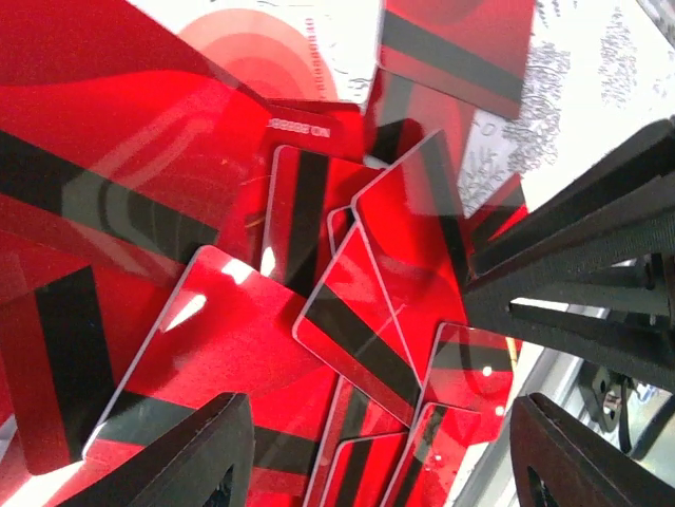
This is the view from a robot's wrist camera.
Input: closer one? pixel column 635, row 469 / pixel column 281, row 319
Output: Pixel column 635, row 469.
Input: Which of these two is further from the camera: pixel column 320, row 471, pixel column 110, row 323?
Output: Pixel column 320, row 471.
Input: Is pixel column 119, row 120 nearer than 5 centimeters to the camera or not?
Output: No.
